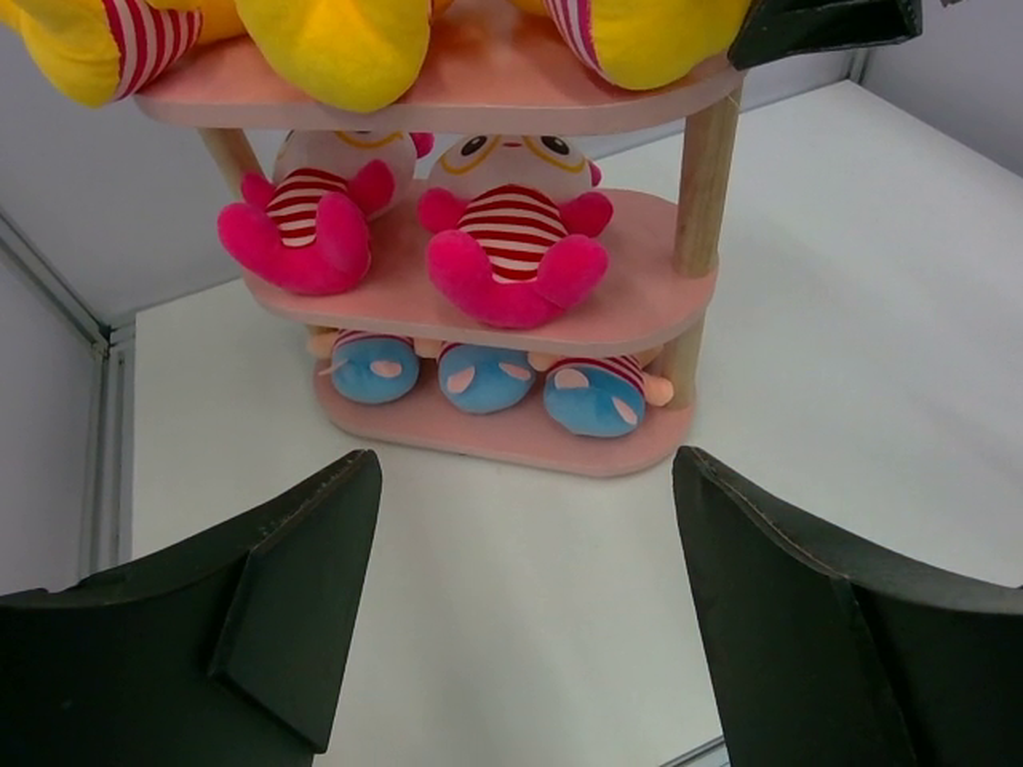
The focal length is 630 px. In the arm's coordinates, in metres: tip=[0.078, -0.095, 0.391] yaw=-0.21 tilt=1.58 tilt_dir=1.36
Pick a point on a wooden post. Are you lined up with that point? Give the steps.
Wooden post: pixel (229, 147)
Spot straight below the gripper: (594, 763)
Offset right in the picture ≈ -0.238 m
Offset up in the picture ≈ 0.360 m
Picture right, in the arm's axes = (cos(yaw), sin(yaw)) = (cos(-0.21), sin(-0.21)) = (0.978, -0.208)
Picture up, in the arm's axes = (-sin(yaw), cos(yaw)) = (0.208, 0.978)
Move = offset right × picture right + offset up × picture up = -0.238 × (0.978, -0.208) + 0.360 × (0.208, 0.978) = (-0.158, 0.402) m
Goal = tip + move = (0.078, -0.095) + (-0.158, 0.402) = (-0.080, 0.307) m
Length of the move = √((-0.158)² + 0.402²) = 0.432 m
Lined up (within 0.02 m)? 0.432 ≥ 0.02, so no
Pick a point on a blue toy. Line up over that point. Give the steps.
Blue toy: pixel (485, 379)
Spot straight below the gripper: (594, 763)
Offset right in the picture ≈ -0.074 m
Offset up in the picture ≈ 0.285 m
Picture right, in the arm's axes = (cos(yaw), sin(yaw)) = (cos(-0.21), sin(-0.21)) = (0.978, -0.208)
Picture up, in the arm's axes = (-sin(yaw), cos(yaw)) = (0.208, 0.978)
Move = offset right × picture right + offset up × picture up = -0.074 × (0.978, -0.208) + 0.285 × (0.208, 0.978) = (-0.013, 0.294) m
Goal = tip + move = (0.078, -0.095) + (-0.013, 0.294) = (0.065, 0.199) m
Length of the move = √((-0.013)² + 0.294²) = 0.294 m
Lined up already (within 0.02 m)? 0.294 ≥ 0.02, so no
